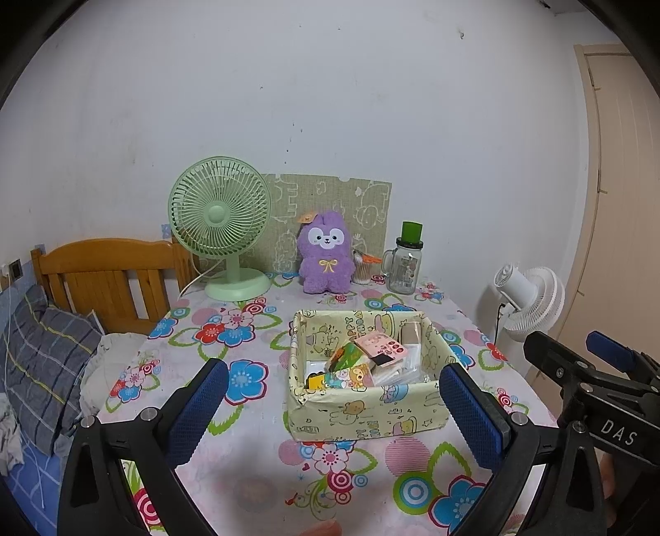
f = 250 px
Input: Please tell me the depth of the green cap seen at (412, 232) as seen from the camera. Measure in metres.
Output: 0.593 metres
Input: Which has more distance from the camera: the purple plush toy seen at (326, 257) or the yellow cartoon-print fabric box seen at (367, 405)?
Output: the purple plush toy
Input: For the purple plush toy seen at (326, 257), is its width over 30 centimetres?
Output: no
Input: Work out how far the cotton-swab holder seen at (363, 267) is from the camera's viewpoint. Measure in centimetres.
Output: 66.9 centimetres
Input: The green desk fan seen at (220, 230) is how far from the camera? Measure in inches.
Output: 17.6 inches
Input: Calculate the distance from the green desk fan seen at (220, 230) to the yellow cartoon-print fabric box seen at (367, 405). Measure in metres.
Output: 0.401 metres
